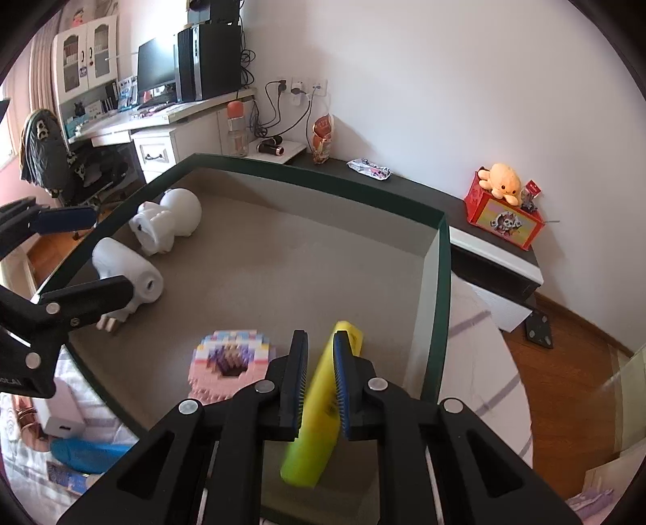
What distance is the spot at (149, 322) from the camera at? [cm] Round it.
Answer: 16 centimeters
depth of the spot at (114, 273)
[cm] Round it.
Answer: 14 centimeters
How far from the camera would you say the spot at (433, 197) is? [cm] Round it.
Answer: 93 centimeters
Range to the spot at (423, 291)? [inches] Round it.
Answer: 7 inches
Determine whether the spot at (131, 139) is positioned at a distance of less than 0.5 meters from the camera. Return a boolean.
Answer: False
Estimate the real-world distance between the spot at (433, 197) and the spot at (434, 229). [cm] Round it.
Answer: 88 centimeters
